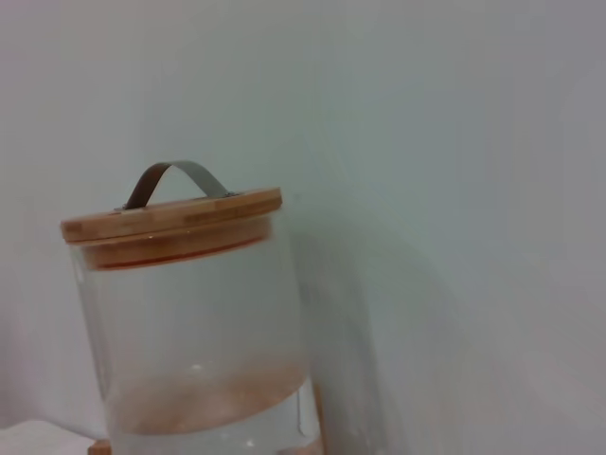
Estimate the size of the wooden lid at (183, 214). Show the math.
Real span ≈ 14.4 cm
Edge pixels: (62, 232), (281, 200)
Apparent span = √((281 - 62)² + (232 - 200)²) = 221 px
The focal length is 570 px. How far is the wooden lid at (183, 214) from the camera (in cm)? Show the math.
Depth = focal length × real span / apparent span = 570 × 14.4 / 221 = 37.1 cm
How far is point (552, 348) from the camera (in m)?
0.383
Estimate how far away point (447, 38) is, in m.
0.385
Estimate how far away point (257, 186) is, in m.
0.522
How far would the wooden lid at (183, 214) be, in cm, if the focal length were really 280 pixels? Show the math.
Depth = focal length × real span / apparent span = 280 × 14.4 / 221 = 18.2 cm
